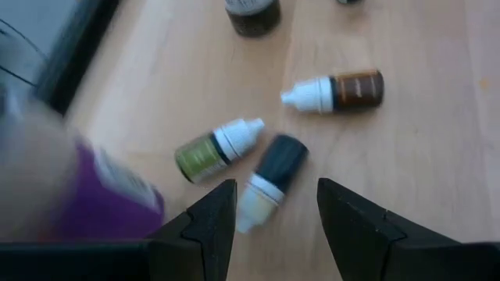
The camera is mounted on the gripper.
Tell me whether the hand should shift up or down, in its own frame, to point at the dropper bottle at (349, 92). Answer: The gripper should go up.
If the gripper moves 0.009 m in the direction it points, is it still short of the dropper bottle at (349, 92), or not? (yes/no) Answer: yes
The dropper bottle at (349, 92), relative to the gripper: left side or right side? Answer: That's right.
